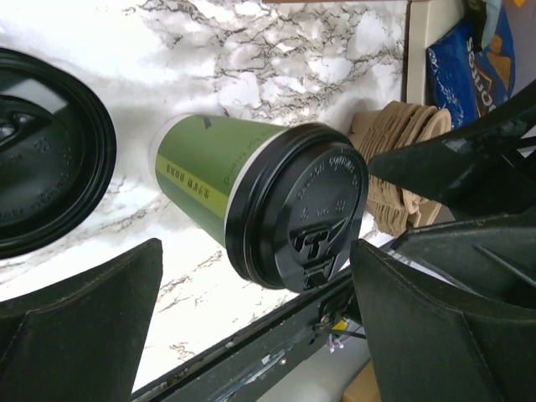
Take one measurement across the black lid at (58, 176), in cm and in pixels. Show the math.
Actual size: about 8.4 cm
Edges: (58, 69), (58, 238)
Size in pixels = 238 - 69 = 169 px
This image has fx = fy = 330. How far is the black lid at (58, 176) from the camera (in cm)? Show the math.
Depth = focal length * actual size / size in pixels = 330 * 8.4 / 169 = 16.4 cm
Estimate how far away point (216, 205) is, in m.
0.156
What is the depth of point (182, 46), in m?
0.209
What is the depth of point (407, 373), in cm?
8.9
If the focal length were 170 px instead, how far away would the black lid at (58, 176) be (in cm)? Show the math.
Depth = focal length * actual size / size in pixels = 170 * 8.4 / 169 = 8.4 cm
